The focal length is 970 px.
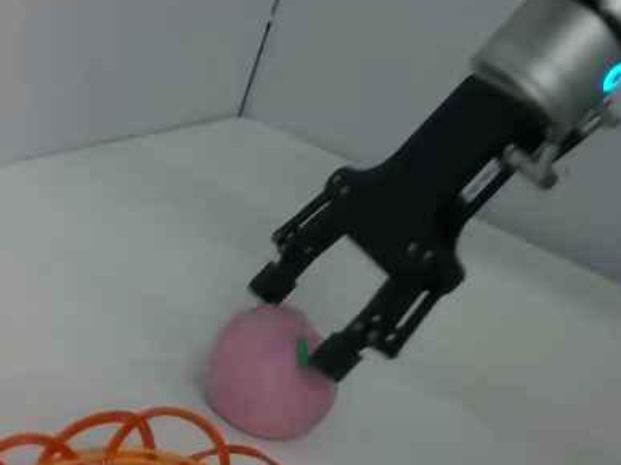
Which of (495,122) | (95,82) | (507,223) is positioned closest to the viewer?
(495,122)

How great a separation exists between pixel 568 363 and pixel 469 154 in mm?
278

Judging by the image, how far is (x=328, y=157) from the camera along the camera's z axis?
2.896 feet

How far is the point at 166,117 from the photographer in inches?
31.31

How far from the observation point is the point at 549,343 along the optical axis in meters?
0.65

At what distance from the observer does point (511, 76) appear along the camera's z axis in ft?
1.30

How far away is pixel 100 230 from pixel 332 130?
0.35 meters

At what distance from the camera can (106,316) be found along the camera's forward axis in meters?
0.50

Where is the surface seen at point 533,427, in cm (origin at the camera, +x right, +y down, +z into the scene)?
(12.0, 10.6, 54.0)

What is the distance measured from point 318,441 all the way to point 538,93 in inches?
7.37

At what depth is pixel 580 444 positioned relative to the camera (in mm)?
540

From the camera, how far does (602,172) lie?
0.81 m

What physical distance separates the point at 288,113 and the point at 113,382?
0.50 meters

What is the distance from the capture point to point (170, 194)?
68.1cm

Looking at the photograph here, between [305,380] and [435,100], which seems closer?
[305,380]

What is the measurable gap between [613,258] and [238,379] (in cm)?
48.2

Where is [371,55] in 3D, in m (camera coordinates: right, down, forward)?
(0.053, -0.156, 0.866)

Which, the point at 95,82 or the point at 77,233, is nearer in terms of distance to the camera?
the point at 77,233

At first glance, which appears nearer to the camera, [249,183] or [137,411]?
[137,411]

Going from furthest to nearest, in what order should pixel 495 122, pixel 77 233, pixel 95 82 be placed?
pixel 95 82 > pixel 77 233 > pixel 495 122

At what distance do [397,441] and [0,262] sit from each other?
22.7 cm

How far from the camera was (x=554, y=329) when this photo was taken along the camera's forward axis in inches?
26.73

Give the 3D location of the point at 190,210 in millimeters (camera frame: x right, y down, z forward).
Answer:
(-82, -15, 664)
